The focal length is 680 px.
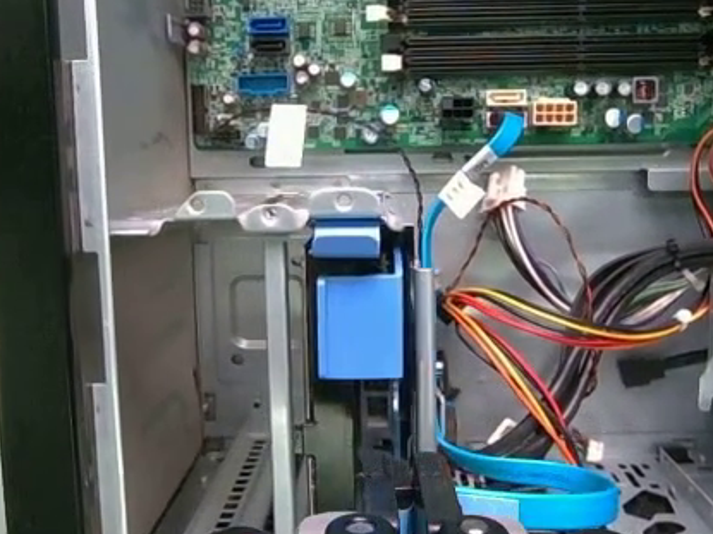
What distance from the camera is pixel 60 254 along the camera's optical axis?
156mm

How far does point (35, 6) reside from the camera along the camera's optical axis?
14.7 cm

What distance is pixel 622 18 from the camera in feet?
0.935

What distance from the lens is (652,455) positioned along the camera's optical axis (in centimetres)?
33.7

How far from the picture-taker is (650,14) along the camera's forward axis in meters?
0.284

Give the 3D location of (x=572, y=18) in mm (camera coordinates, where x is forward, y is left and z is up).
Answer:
(286, -94, 108)

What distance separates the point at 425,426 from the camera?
0.187 metres

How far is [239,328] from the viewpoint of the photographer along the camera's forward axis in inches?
13.27

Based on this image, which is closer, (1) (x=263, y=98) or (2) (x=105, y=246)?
(2) (x=105, y=246)

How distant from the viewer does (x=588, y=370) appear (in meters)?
0.271

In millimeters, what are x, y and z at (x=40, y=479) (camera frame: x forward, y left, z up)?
(165, 76, -51)

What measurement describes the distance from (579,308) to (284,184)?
143 mm

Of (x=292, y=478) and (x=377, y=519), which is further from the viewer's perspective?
(x=292, y=478)

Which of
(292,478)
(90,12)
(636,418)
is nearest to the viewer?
(90,12)

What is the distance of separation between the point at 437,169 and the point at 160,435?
16.5cm

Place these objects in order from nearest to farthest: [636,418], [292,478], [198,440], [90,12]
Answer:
1. [90,12]
2. [292,478]
3. [198,440]
4. [636,418]

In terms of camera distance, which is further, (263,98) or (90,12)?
(263,98)

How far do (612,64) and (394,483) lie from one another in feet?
0.713

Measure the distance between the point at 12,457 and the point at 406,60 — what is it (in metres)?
0.212

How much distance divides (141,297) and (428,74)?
153mm

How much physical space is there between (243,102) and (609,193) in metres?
0.174

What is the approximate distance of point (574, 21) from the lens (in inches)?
11.27

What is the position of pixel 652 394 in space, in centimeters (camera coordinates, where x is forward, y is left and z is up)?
(33.6, -14.5, -6.2)
